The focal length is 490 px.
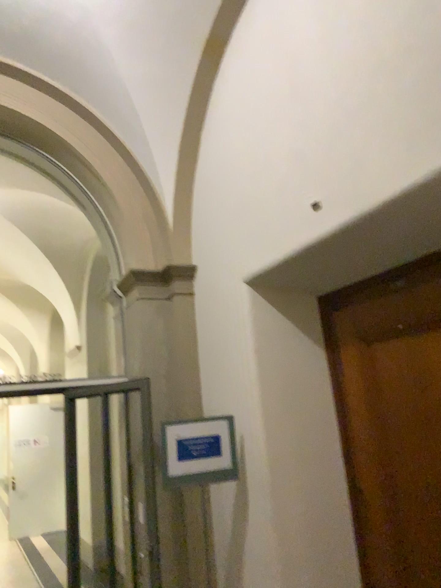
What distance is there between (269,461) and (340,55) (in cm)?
236

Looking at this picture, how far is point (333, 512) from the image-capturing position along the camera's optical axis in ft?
9.88

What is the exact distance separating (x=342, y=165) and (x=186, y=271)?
1.81m

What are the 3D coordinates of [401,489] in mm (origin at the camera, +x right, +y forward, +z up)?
(1021, 2736, -1128)

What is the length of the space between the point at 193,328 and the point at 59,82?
224 centimetres

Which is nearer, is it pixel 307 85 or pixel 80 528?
pixel 307 85

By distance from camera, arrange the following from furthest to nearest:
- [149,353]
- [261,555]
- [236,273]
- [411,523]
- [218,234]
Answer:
[149,353]
[218,234]
[236,273]
[261,555]
[411,523]

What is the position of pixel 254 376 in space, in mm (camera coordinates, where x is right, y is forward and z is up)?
(231, 3188, -580)

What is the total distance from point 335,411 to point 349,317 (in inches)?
24.5

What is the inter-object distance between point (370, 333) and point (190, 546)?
2.00 metres

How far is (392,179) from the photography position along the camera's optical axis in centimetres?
220

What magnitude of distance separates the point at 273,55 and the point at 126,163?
5.33ft

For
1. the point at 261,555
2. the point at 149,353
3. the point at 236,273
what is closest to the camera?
the point at 261,555

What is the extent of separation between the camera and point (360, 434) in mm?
3012

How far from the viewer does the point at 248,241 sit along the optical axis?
3.32 m

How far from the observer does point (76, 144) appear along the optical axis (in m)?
4.09

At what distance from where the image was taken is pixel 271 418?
10.2 ft

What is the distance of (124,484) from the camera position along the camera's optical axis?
4043 mm

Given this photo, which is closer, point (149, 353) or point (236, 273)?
point (236, 273)

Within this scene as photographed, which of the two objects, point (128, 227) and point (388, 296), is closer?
point (388, 296)

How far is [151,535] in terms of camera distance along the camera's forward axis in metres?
3.62

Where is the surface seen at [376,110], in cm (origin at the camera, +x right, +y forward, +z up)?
(74, 230, 83)

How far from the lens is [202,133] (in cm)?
400
